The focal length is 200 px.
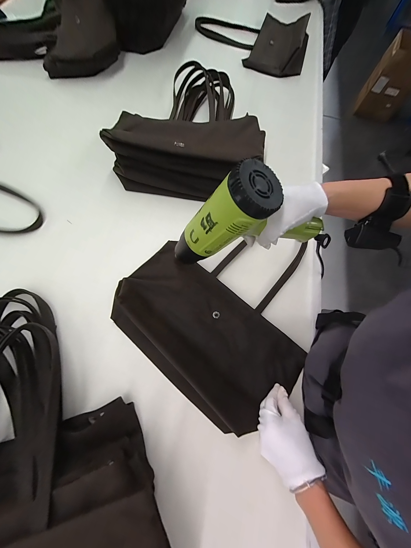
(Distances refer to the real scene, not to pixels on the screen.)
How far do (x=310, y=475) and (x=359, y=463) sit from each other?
156 millimetres

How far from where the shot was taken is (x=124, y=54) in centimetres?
72.8

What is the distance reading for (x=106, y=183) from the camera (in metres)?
0.565

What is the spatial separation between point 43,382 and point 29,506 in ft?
0.534

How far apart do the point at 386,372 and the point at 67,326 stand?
53.9cm

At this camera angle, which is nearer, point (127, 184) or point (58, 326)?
point (58, 326)

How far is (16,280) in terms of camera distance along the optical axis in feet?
1.481

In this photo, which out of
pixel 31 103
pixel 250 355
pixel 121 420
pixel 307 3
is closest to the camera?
pixel 121 420

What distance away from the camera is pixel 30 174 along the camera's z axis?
1.871 ft

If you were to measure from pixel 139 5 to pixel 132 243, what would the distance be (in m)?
0.776

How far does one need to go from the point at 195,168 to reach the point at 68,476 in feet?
2.027

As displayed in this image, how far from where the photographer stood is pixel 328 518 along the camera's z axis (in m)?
0.258

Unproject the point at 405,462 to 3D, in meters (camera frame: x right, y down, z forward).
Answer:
(0.153, 0.143, 0.153)

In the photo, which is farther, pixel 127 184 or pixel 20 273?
pixel 127 184

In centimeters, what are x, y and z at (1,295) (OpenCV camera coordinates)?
(-43.7, 4.7, 42.8)

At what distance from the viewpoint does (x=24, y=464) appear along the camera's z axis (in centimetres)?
30.3

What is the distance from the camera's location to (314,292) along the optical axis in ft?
1.675

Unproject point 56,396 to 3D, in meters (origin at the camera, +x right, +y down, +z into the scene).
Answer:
(-0.274, 0.224, 0.367)

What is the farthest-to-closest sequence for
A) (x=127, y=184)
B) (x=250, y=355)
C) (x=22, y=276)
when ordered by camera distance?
(x=127, y=184) → (x=22, y=276) → (x=250, y=355)

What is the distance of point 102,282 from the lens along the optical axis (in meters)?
0.504

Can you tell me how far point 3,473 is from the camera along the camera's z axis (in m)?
0.319

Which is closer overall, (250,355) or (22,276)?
(250,355)

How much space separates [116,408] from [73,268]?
0.337 metres
